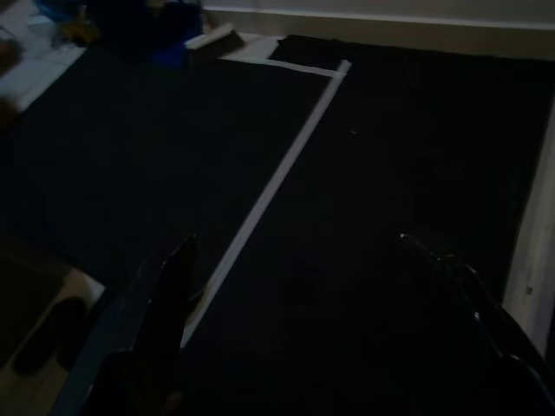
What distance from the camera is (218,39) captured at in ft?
4.18

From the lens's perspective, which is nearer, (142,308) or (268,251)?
(142,308)

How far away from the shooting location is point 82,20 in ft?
4.73

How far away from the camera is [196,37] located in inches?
49.88

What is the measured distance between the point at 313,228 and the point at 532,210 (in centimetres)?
47.3

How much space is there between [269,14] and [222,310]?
1.00 metres

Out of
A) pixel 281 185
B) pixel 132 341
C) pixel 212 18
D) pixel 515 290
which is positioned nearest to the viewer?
pixel 132 341

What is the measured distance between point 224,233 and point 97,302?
0.38m

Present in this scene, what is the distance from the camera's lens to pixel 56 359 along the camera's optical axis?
867 mm

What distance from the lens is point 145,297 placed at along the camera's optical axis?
3.09 inches

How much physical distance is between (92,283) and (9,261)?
0.19 m

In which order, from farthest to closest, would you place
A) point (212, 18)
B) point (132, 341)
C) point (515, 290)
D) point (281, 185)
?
point (212, 18) > point (281, 185) > point (515, 290) > point (132, 341)

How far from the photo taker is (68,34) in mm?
1539

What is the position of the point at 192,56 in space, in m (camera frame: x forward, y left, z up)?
(1.295, 0.327, 0.559)

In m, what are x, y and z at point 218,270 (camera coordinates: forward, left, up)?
(0.868, 0.154, -0.157)

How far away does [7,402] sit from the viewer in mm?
831

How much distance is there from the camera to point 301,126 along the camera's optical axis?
1032mm

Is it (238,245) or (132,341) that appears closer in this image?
(132,341)

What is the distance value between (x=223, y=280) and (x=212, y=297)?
0.05m

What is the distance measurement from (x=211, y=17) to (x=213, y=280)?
102.9 cm

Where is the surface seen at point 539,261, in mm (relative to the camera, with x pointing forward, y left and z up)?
(683, -511, -106)

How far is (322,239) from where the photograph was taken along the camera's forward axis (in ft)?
2.76

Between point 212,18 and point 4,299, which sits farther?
point 212,18
